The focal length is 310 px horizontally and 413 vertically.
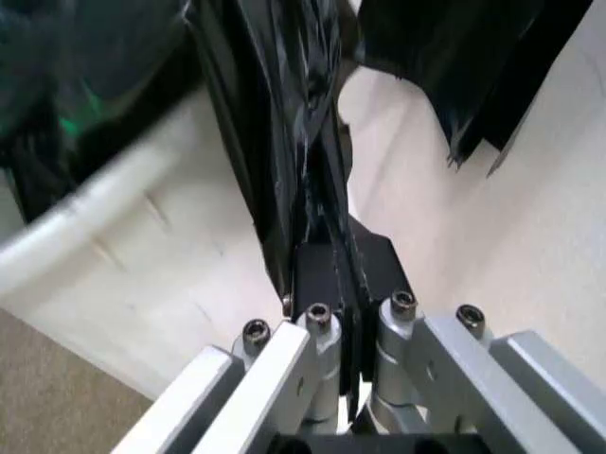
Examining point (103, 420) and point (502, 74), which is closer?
point (502, 74)

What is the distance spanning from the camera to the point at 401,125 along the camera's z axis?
1.448 ft

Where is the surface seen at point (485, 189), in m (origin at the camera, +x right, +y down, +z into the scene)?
(0.212, -0.034, 0.348)

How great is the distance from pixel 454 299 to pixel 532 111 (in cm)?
17.6

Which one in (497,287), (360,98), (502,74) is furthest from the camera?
(360,98)

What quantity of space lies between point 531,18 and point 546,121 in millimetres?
115

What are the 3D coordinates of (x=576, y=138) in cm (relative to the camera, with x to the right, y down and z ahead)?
(25.2, -6.2, 27.6)

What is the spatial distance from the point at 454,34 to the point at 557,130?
0.127 m

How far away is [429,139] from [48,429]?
564 millimetres

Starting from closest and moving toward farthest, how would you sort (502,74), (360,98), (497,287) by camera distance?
(502,74) → (497,287) → (360,98)

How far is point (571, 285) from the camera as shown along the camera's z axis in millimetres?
280

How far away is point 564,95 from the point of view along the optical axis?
28.4 cm

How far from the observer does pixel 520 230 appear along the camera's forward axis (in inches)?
12.46

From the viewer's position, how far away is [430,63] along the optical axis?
37.6 centimetres

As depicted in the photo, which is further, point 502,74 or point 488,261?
point 488,261

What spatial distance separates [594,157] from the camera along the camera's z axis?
0.873 feet

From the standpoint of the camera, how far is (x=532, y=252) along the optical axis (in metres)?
0.306

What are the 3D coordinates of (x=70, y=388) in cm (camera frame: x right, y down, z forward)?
(-31.6, 16.5, 42.4)

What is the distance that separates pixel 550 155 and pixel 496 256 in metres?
0.091

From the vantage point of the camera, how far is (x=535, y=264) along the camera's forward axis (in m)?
0.305

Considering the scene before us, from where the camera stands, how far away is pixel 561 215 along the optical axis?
28.5cm

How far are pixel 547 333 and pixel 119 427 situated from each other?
513mm
